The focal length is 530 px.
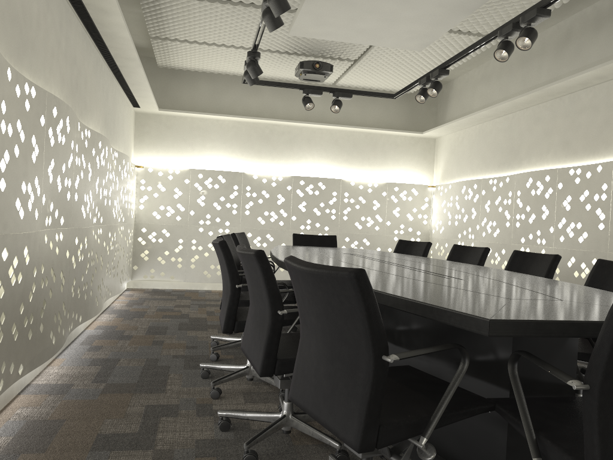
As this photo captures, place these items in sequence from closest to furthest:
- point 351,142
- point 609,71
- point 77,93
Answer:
point 77,93 < point 609,71 < point 351,142

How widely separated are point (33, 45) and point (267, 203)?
395 centimetres

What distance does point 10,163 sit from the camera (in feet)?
6.69

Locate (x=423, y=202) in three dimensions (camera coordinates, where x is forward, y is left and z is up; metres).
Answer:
(6.66, -1.47, 0.35)

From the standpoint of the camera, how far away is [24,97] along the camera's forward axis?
2.21m

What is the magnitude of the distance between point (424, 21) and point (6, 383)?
2.99m

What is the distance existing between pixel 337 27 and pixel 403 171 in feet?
11.3

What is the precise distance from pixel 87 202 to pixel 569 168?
11.8 ft

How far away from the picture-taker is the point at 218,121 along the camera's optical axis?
20.6 ft

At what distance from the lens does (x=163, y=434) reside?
82.1 inches

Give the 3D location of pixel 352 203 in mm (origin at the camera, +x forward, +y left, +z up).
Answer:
(6480, -559, 325)

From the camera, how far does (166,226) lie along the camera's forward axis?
6.03 m

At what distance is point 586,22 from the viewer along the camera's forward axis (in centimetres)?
419

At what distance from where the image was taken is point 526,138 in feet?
16.1

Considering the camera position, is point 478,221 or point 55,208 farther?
point 478,221

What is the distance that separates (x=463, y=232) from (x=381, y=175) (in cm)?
133

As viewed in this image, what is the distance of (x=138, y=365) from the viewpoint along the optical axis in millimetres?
3021

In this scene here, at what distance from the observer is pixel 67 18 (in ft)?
9.86

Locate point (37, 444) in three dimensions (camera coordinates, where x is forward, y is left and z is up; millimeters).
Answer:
(1934, 980, -782)

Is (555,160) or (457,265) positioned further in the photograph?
(555,160)

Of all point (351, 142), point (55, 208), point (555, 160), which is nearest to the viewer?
point (55, 208)

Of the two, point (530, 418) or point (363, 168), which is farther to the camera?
point (363, 168)

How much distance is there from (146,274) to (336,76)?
308 cm
